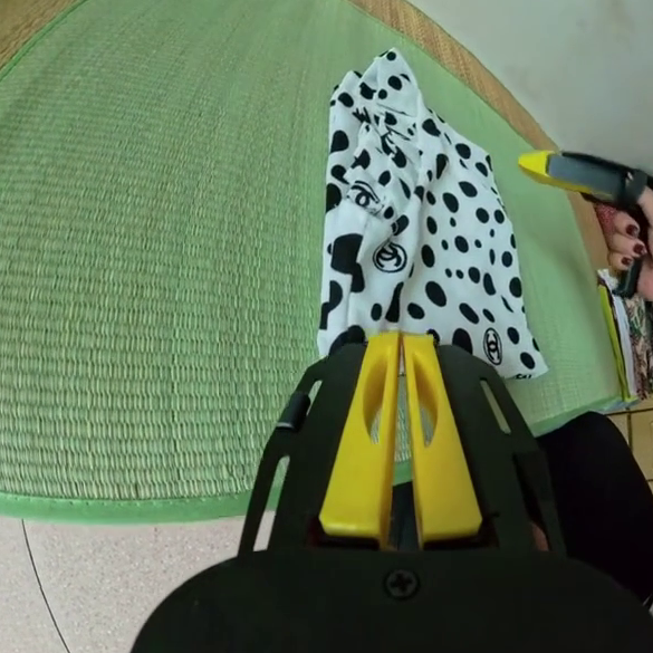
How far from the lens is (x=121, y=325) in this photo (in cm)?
16.9

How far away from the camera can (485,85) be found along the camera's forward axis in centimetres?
64.8

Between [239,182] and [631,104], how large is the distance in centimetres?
148.2

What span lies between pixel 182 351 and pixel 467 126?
1.974 feet

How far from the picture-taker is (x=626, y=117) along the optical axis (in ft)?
2.31

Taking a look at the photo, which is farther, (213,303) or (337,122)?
(337,122)

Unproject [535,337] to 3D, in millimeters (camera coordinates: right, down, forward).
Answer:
(309, 13, 397)

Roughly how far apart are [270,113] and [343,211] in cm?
13.9

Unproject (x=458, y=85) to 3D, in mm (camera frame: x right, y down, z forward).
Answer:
(256, -547, 541)

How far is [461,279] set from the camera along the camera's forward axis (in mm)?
307

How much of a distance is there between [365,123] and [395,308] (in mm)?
209

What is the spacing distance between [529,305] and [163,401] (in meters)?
0.47

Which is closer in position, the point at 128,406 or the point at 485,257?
the point at 128,406

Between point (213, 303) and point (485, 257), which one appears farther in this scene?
point (485, 257)

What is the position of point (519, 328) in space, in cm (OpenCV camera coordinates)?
(23.2, 0.0, 33.2)

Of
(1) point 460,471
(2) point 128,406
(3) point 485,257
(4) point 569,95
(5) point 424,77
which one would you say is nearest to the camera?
(1) point 460,471

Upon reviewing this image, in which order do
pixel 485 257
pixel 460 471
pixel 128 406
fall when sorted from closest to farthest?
pixel 460 471, pixel 128 406, pixel 485 257

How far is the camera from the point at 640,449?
99.5 cm

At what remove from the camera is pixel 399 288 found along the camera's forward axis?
249 millimetres

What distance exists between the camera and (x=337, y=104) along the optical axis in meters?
0.29

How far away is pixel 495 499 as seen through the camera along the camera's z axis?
0.06m

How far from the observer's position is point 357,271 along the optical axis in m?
0.23

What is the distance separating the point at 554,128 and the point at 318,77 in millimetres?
1190
